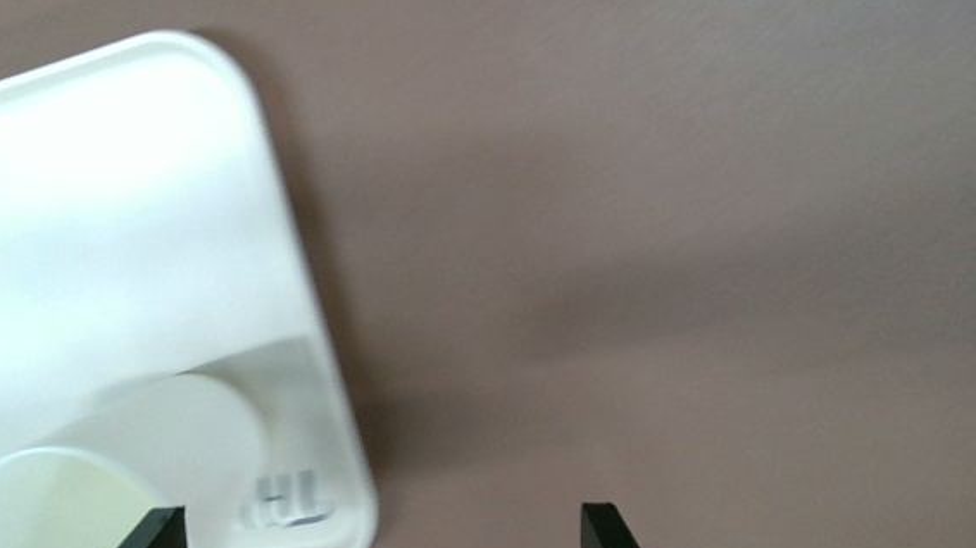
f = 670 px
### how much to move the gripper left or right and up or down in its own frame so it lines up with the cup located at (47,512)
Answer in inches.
left: 4.7 and down: 1.2

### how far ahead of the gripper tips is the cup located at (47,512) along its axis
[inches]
2.4

